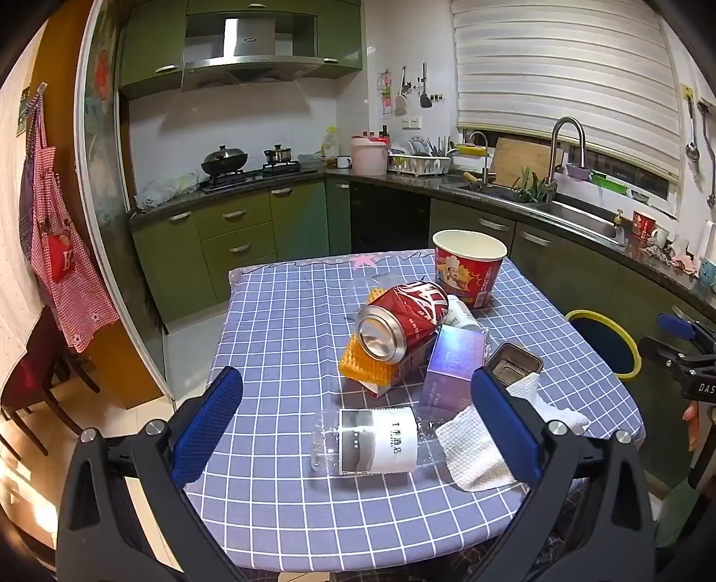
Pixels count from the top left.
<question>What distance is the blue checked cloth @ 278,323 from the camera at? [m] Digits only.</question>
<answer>0.438</answer>
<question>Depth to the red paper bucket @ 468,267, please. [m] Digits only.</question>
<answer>0.407</answer>
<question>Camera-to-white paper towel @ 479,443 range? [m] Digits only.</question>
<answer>0.211</answer>
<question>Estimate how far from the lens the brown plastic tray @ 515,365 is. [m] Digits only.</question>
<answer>0.327</answer>
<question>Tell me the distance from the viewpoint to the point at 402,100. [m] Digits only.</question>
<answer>1.593</answer>
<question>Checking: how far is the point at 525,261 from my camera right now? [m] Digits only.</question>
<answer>0.839</answer>
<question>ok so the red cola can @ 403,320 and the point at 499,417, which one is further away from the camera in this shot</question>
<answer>red cola can @ 403,320</answer>
